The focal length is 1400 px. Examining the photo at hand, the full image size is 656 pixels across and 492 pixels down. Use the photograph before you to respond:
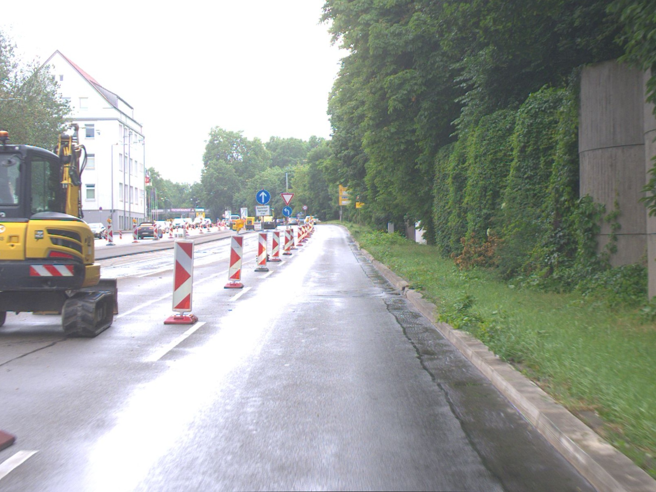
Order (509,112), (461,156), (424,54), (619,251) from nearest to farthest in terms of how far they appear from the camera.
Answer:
(619,251) < (509,112) < (461,156) < (424,54)

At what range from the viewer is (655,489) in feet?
24.5

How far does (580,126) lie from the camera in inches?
1036

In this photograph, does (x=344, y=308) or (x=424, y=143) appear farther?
(x=424, y=143)

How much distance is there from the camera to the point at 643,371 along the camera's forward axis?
11.5 m

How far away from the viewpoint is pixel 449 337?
18865 mm

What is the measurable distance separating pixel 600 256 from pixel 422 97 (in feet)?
78.7

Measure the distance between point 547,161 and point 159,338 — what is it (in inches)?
626

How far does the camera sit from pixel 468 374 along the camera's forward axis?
1400 centimetres

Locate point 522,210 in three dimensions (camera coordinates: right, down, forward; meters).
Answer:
(4.21, -0.76, 30.32)

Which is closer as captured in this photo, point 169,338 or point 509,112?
point 169,338

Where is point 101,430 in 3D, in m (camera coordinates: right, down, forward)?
(-1.65, 1.33, 10.24)

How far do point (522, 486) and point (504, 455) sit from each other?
0.89 metres

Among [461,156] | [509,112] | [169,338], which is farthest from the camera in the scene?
[461,156]

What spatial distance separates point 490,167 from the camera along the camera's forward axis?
37.0 meters

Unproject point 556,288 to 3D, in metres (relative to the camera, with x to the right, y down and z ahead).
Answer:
(4.04, 0.74, 24.80)

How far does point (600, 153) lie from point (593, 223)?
1281mm

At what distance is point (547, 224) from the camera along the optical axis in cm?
2771

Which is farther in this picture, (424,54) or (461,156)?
(424,54)

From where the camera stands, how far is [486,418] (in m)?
11.1

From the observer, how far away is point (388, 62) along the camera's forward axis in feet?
177

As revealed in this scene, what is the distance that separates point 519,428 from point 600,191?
599 inches

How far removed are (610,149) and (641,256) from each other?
2061 millimetres
